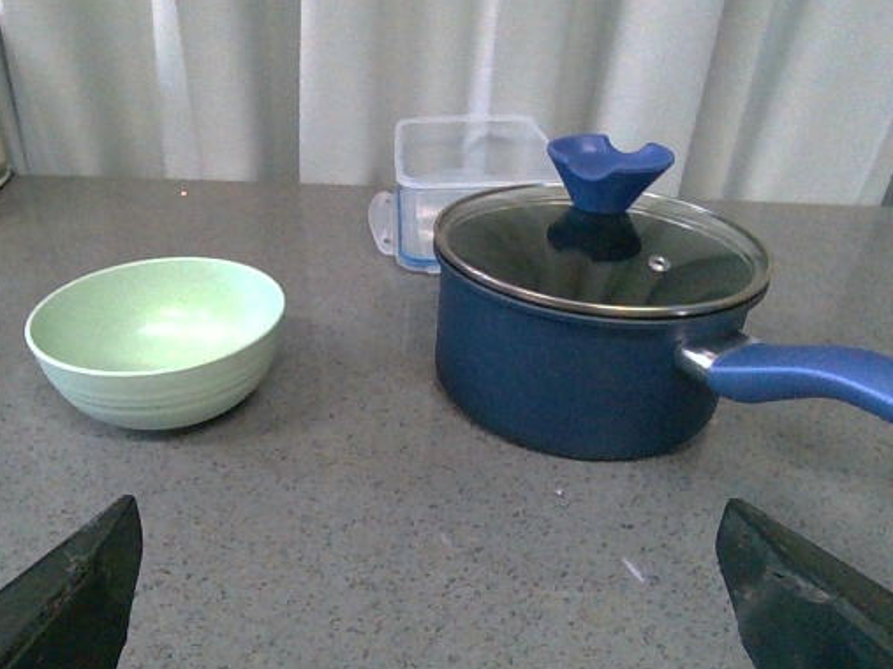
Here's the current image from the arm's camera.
Operator: narrower than 300 mm, the green bowl at (154, 342)? Yes or no?
Robot: Yes.
Operator: What depth does the camera see the green bowl at (154, 342) at?
Robot: About 416 mm.
